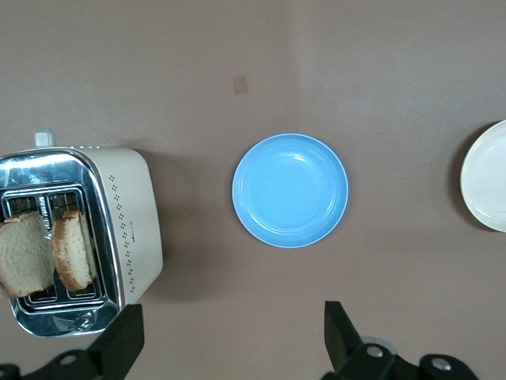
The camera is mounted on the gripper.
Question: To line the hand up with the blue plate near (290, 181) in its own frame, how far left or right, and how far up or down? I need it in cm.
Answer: 7.1 centimetres right, then 5.0 centimetres up

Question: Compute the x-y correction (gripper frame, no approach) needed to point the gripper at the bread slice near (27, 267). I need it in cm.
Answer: 27.4 centimetres left, then 4.8 centimetres down

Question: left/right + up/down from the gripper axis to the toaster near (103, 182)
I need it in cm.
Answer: 18.2 centimetres left, then 5.6 centimetres up

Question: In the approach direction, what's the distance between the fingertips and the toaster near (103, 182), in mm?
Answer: 225 millimetres

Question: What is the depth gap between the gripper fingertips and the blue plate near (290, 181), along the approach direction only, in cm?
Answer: 37.8 centimetres

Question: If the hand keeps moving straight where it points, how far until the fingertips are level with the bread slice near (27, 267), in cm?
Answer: 20.9 centimetres

